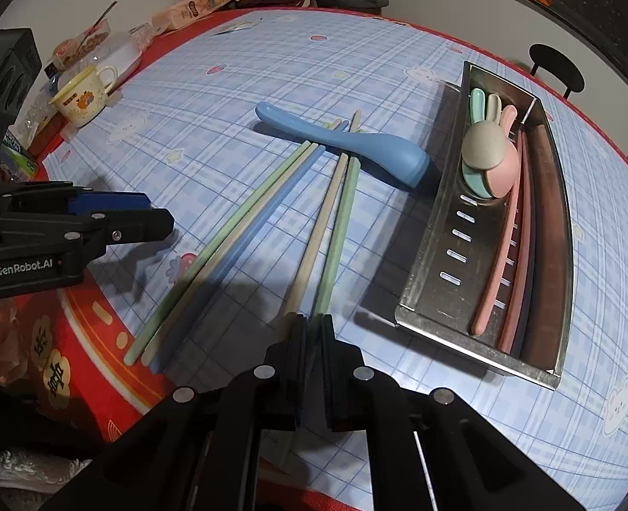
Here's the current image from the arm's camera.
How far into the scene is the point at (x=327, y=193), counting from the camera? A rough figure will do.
about 0.17 meters
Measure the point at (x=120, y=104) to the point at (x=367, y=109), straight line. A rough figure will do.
about 0.38 meters
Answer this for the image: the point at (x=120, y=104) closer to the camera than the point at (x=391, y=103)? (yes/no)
no
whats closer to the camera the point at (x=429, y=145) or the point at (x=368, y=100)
the point at (x=429, y=145)
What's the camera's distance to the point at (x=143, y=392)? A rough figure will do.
about 0.12 meters
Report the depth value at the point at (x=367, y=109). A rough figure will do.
about 0.21 meters
